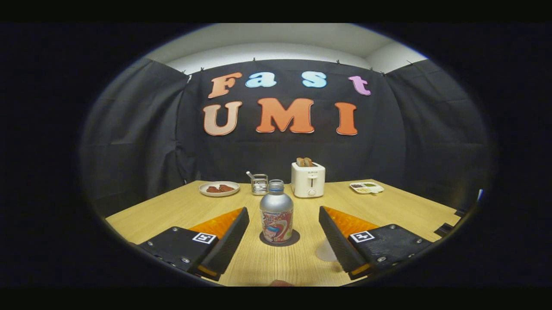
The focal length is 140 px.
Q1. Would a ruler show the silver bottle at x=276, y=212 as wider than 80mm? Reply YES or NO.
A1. NO

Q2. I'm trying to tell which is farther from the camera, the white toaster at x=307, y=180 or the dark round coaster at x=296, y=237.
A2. the white toaster

